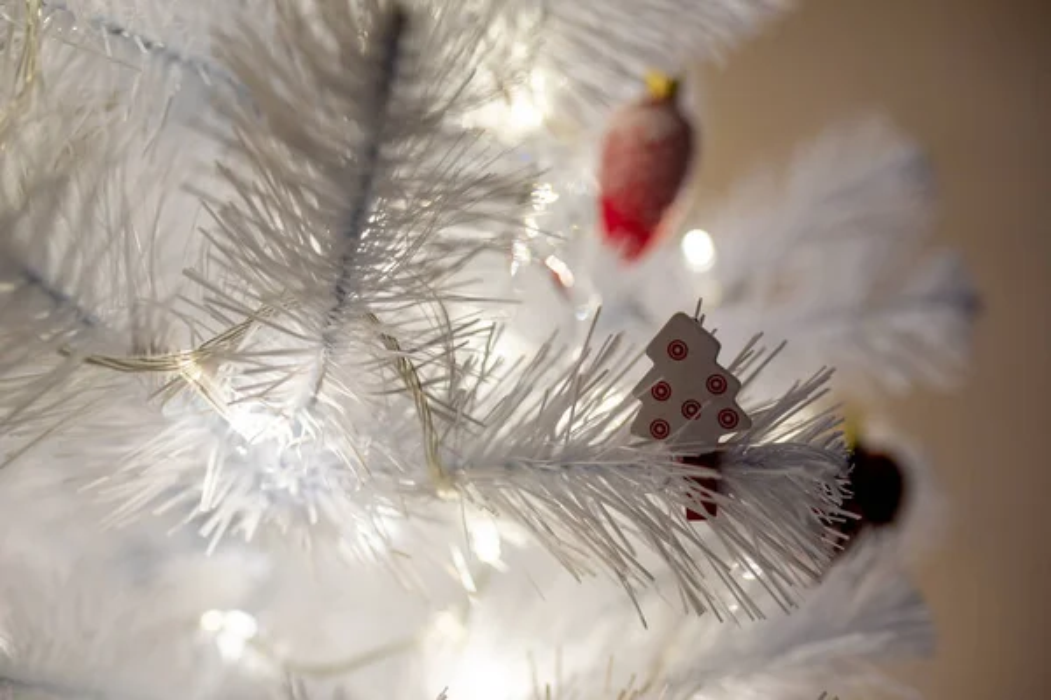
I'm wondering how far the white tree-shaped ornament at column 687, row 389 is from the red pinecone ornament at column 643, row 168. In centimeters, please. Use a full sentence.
The estimated distance from the white tree-shaped ornament at column 687, row 389 to the red pinecone ornament at column 643, row 168 is 18.2 cm.

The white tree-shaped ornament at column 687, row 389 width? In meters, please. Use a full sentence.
From the image, the width of the white tree-shaped ornament at column 687, row 389 is estimated at 0.028 m.

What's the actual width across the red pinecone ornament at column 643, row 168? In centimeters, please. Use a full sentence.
The red pinecone ornament at column 643, row 168 measures 3.1 cm across.

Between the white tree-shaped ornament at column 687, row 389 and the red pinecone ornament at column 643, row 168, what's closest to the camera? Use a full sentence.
Of the white tree-shaped ornament at column 687, row 389 and the red pinecone ornament at column 643, row 168, the lower depth value goes to the white tree-shaped ornament.

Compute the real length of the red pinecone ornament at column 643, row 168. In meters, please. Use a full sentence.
In real life, the red pinecone ornament at column 643, row 168 is about 0.066 m long.

